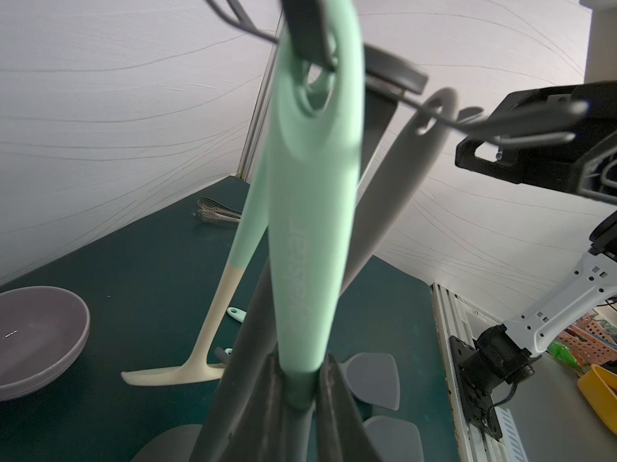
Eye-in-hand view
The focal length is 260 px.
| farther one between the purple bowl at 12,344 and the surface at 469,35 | The surface at 469,35. |
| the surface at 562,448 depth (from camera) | 55.4 cm. |
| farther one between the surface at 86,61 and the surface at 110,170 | The surface at 110,170. |
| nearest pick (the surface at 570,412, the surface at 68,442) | The surface at 68,442. |
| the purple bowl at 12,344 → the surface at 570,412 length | 106.2 cm. |
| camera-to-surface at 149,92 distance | 42.6 cm. |
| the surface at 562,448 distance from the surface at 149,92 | 101.8 cm. |
